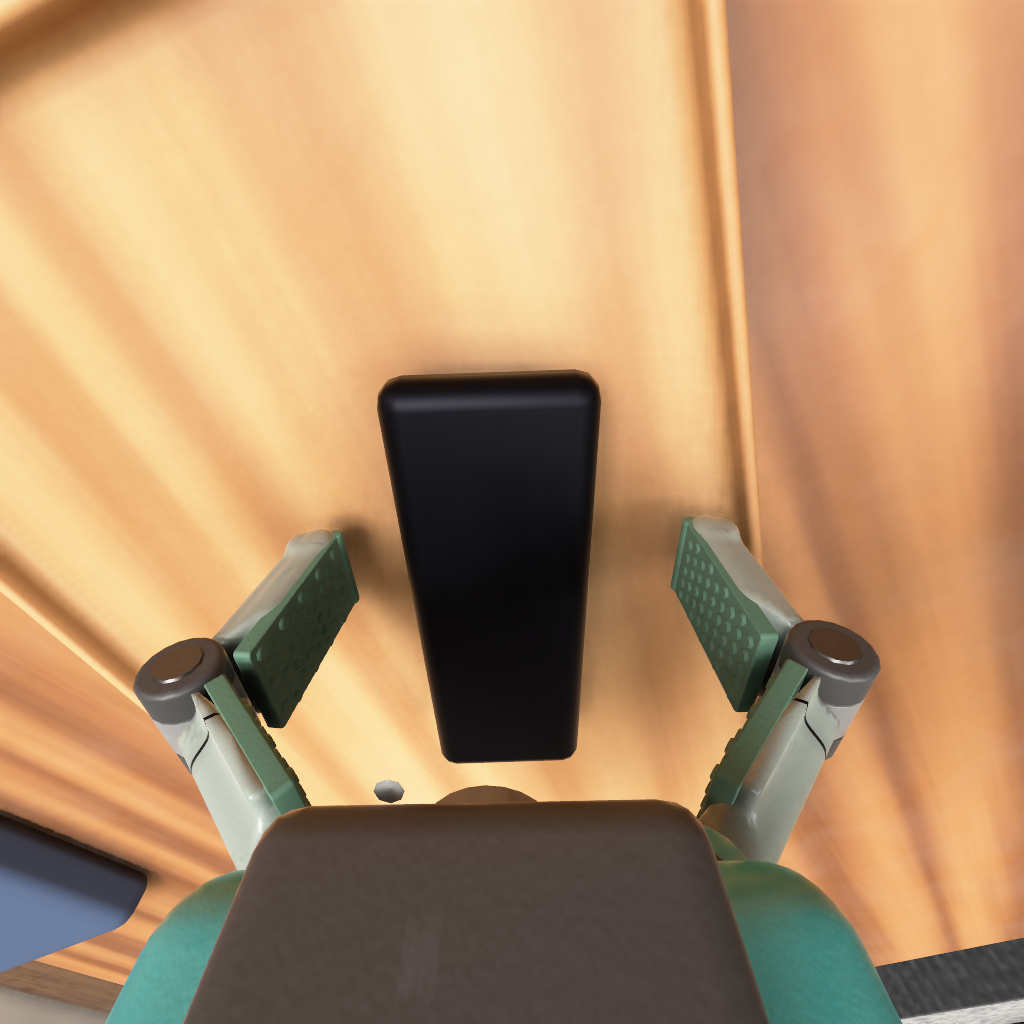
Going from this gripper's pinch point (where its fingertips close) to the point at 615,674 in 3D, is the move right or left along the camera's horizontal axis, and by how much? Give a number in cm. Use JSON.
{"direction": "right", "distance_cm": 4.0}

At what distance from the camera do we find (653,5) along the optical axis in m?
0.09

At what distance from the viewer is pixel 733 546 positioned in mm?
115

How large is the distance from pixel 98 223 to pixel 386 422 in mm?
75

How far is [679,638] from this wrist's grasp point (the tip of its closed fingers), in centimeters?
7.8

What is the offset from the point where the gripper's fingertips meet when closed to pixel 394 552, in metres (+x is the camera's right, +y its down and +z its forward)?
(-0.036, 0.000, 0.012)

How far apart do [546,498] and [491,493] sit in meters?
0.01

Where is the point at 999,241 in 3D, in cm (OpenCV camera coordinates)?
(11.4, -6.3, 11.0)

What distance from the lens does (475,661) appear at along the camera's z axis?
0.14 m

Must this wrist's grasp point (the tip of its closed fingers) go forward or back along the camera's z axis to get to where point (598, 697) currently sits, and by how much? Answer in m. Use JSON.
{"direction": "forward", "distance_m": 0.051}

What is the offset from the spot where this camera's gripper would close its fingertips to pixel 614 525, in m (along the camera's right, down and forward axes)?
(0.032, -0.008, 0.008)

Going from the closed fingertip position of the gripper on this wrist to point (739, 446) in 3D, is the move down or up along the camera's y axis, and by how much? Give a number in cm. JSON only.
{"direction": "up", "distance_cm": 2.9}

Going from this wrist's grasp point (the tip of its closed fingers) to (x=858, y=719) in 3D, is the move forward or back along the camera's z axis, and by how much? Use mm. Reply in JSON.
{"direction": "forward", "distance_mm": 69}

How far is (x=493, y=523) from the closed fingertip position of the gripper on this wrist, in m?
0.02

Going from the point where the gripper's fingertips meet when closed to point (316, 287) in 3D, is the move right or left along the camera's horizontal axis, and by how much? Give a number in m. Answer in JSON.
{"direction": "left", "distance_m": 0.044}

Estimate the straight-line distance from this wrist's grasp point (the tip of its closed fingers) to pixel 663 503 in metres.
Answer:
0.05

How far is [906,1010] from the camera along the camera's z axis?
1.758ft

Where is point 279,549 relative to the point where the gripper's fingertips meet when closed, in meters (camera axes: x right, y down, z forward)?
(-0.071, -0.001, 0.011)

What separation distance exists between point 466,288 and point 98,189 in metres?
0.08

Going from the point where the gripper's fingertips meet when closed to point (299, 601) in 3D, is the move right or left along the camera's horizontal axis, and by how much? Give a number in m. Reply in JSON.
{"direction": "left", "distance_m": 0.048}
